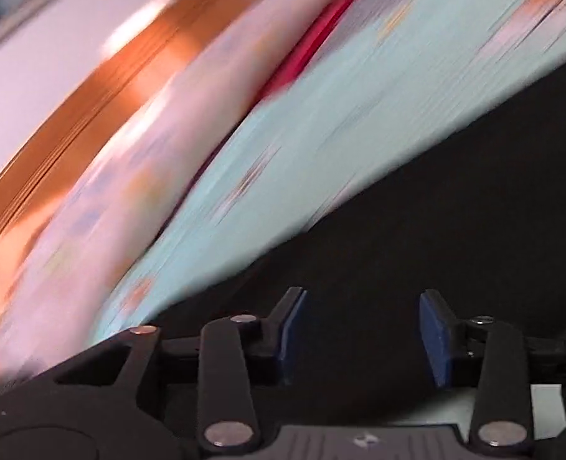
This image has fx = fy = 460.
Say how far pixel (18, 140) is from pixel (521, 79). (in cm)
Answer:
149.3
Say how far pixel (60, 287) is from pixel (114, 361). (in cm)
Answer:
84.0
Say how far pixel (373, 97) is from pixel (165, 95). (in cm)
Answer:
68.9
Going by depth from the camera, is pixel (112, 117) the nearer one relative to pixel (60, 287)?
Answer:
No
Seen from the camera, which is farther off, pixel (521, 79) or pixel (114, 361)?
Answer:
pixel (521, 79)
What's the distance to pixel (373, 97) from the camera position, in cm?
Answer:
52.2
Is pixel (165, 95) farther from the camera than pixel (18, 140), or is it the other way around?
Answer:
pixel (18, 140)
